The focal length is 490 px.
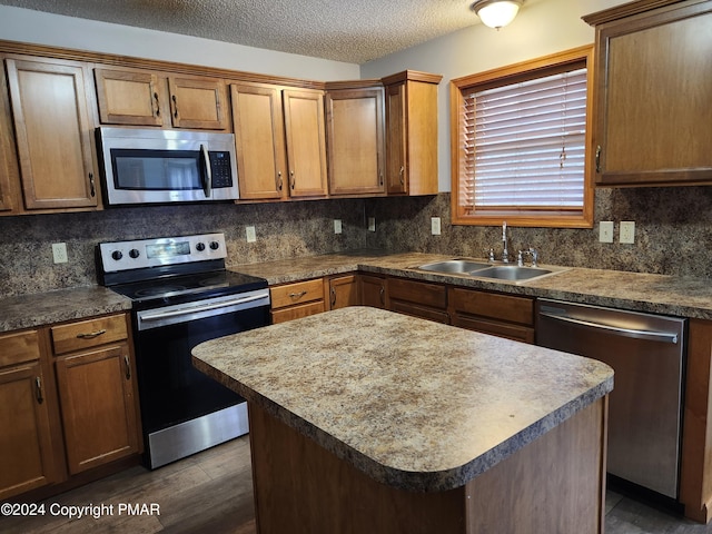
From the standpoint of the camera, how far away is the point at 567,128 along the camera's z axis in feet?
9.31

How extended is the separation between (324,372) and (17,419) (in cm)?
172

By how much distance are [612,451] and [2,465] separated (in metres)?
2.72

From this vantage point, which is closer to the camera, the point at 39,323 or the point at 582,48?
the point at 39,323

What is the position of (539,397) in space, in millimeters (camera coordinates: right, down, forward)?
(411, 294, 1106)

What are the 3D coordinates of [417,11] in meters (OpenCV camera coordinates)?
(0.36, -1.48, 2.86)

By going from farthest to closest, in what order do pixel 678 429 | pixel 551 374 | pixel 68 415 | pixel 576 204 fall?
pixel 576 204
pixel 68 415
pixel 678 429
pixel 551 374

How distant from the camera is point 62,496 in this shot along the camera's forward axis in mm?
2391

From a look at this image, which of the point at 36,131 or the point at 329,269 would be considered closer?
the point at 36,131

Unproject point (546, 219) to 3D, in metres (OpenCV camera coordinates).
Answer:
(1.15, -0.28, 2.96)

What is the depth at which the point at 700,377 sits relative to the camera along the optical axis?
189 cm

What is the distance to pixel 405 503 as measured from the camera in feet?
3.51

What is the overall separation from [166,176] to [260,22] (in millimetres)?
1081

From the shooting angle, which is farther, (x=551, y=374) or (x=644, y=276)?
(x=644, y=276)

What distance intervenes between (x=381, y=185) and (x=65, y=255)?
2.03 meters

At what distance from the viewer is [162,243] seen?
3.07 m

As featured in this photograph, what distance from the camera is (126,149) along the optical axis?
8.60 ft

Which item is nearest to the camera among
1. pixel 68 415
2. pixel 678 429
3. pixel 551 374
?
pixel 551 374

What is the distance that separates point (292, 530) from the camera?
4.79 feet

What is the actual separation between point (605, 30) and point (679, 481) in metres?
1.96

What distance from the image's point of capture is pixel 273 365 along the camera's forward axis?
1397mm

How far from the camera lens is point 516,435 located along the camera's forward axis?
0.96 m

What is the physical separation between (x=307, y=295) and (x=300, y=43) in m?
1.74
